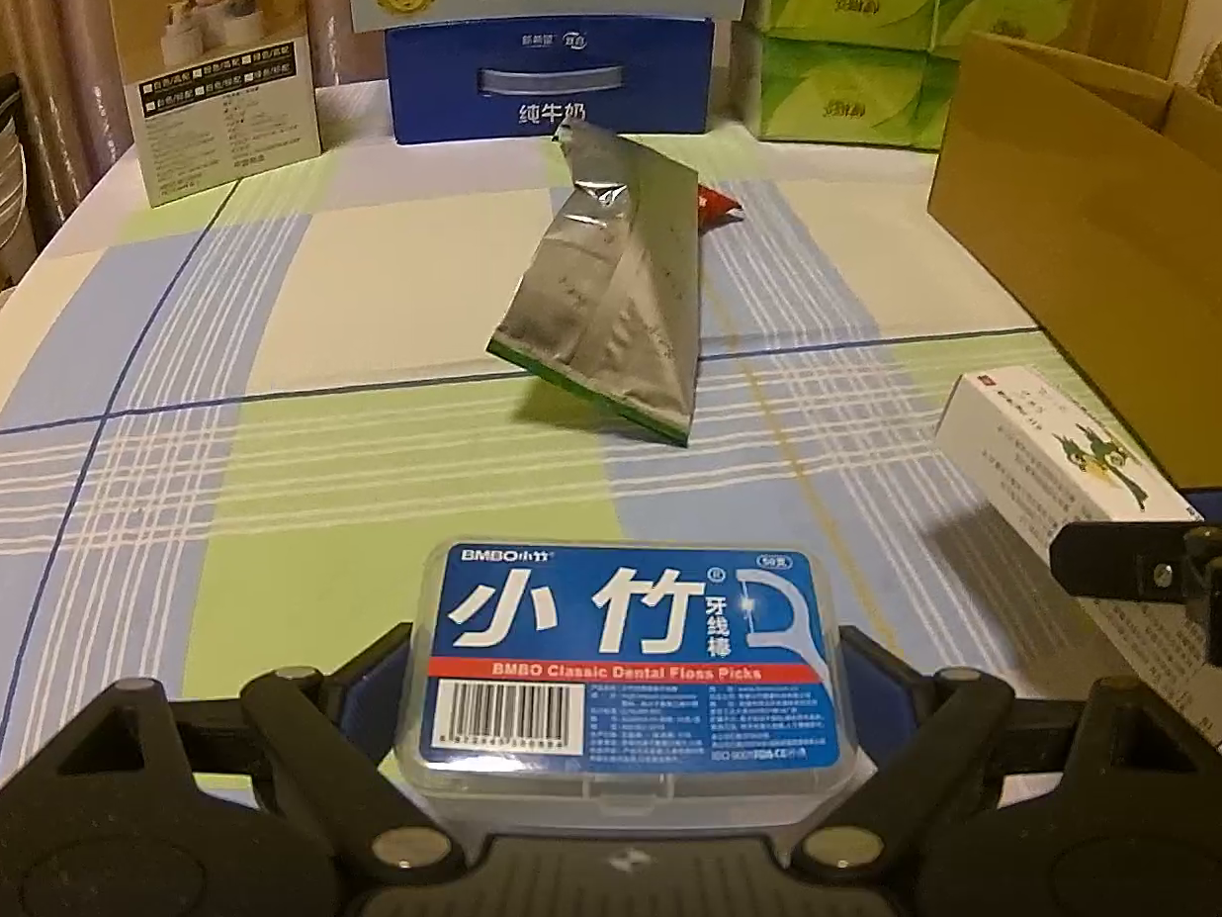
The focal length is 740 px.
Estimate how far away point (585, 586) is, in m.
0.139
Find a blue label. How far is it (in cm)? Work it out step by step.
Position in the image: (571, 658)
Edge pixels: (431, 656), (827, 663)
Size in pixels = sqrt((827 - 431)^2 + (663 - 656)^2) = 396 px
Real size ≈ 7.3 cm
Depth = focal length * real size / size in pixels = 740 * 7.3 / 396 = 13.6 cm
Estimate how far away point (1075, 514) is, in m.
0.166
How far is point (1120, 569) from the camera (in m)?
0.145
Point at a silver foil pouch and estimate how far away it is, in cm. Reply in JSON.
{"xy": [604, 315], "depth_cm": 27.9}
